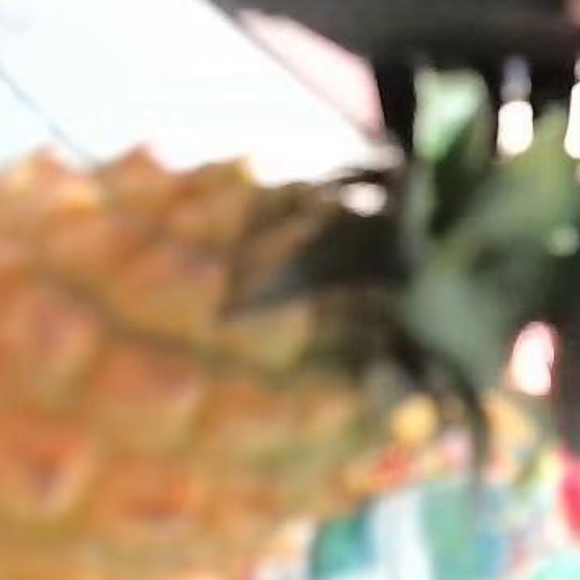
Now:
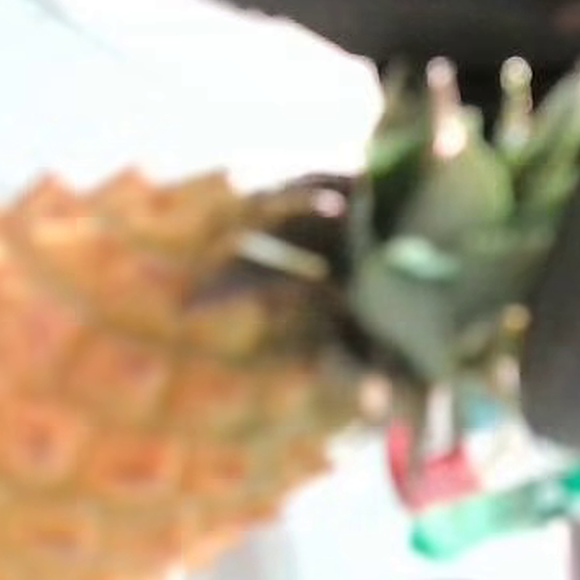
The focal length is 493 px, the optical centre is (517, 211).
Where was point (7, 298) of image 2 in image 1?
moved
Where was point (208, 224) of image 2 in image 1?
moved
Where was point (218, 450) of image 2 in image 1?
moved
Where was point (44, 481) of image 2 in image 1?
moved
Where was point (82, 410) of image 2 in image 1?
moved
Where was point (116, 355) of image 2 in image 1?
moved
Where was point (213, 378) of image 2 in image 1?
moved
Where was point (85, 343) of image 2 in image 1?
moved
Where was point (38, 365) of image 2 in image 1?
moved
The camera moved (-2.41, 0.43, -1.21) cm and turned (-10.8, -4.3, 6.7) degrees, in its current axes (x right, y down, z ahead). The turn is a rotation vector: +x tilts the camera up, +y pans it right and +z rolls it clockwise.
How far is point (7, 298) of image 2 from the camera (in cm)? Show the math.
Same point in image 1: it moved, so can't triangulate
Depth by eye ≈ 6.8 cm
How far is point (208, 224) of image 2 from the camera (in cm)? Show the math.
Same point in image 1: it moved, so can't triangulate
Depth by eye ≈ 8.3 cm
